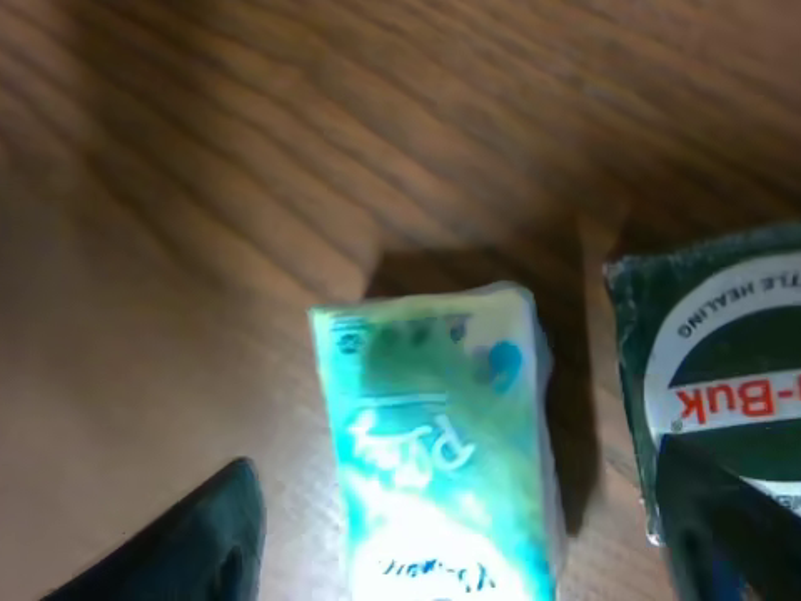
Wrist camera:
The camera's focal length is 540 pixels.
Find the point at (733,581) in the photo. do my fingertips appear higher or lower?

higher

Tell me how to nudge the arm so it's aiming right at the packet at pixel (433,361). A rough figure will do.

left by 0 cm, up by 1 cm

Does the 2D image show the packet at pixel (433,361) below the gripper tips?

no

